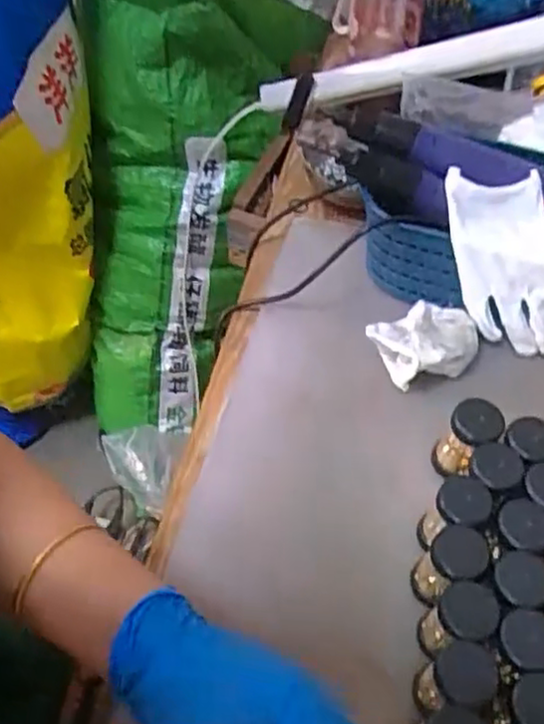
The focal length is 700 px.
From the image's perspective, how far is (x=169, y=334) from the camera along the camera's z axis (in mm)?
980

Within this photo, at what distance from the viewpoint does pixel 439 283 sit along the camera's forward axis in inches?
23.02

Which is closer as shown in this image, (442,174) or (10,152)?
(442,174)

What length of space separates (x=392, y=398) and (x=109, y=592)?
28.7cm

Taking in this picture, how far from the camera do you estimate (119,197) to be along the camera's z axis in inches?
35.73

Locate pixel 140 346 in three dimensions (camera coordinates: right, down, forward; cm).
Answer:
(-18.6, -2.2, 98.7)

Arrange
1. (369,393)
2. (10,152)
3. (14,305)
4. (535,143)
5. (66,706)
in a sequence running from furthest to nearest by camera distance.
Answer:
(14,305)
(10,152)
(535,143)
(369,393)
(66,706)

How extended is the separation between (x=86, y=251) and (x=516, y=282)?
1.755 feet

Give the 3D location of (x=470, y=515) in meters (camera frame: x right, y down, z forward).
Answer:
(0.125, 0.097, 0.442)

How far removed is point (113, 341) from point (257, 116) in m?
0.376

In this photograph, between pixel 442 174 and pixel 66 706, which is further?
pixel 442 174

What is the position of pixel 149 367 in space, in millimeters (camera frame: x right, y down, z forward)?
(-175, 9, 999)

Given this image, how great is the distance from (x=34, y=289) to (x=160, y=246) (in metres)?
0.174

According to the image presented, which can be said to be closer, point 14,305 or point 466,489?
point 466,489

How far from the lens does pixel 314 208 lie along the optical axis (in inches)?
27.08

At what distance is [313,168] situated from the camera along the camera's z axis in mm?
705

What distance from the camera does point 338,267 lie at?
609 millimetres

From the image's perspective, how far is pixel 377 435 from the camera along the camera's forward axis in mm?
542

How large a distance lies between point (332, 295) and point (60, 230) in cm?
39.6

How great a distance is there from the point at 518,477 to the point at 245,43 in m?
0.569

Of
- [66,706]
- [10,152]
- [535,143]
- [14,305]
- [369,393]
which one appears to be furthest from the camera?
[14,305]

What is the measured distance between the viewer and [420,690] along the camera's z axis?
425 millimetres

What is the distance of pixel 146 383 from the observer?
3.318ft
